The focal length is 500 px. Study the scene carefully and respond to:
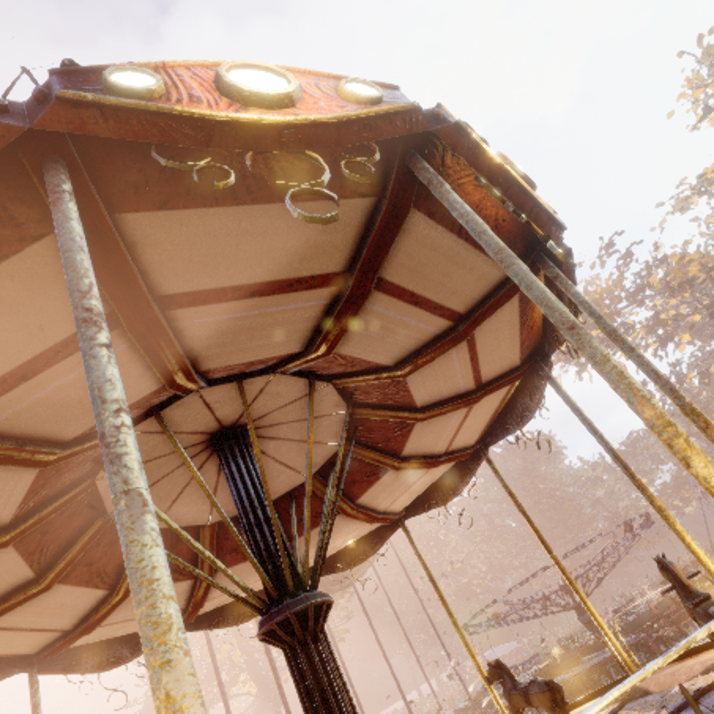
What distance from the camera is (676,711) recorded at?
3.91 metres

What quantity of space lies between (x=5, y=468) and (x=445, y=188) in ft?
11.4

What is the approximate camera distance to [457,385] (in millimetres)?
5560

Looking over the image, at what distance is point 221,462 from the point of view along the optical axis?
18.0ft

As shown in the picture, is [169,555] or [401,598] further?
[401,598]

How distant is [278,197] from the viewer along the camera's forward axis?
117 inches

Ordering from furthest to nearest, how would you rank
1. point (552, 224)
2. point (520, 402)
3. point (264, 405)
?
point (520, 402), point (264, 405), point (552, 224)

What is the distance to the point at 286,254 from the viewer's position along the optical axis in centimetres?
326

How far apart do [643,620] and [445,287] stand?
793 inches

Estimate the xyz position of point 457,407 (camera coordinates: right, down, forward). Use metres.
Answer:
(1.20, 0.60, 5.86)

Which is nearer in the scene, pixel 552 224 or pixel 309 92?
pixel 309 92

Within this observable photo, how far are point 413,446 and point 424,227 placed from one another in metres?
3.44

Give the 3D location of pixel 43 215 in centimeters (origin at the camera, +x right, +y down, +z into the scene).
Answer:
(-149, -67, 254)

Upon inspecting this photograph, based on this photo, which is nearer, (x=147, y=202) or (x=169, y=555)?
(x=147, y=202)

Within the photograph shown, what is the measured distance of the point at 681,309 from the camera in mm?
66605

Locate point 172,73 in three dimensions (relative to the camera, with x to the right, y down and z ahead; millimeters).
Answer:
(-876, -1353, 2561)

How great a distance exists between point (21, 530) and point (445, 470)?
526 cm

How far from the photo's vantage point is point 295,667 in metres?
4.15

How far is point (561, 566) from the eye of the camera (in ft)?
20.8

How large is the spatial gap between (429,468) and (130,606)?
13.5 feet

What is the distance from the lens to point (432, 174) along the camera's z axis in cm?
301

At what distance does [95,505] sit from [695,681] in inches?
233

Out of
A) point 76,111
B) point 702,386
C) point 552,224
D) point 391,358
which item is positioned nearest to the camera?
point 76,111
